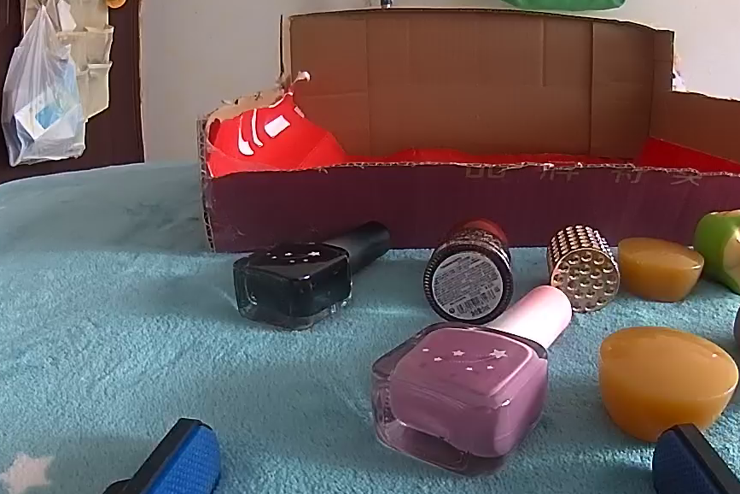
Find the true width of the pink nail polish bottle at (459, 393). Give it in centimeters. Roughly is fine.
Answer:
The pink nail polish bottle at (459, 393): about 4 centimeters.
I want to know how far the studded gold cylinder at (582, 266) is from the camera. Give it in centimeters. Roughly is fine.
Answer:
18 centimeters or so.
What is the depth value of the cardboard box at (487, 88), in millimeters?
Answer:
Roughly 460 millimeters.
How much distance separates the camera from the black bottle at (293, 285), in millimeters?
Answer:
Estimated at 164 millimeters.
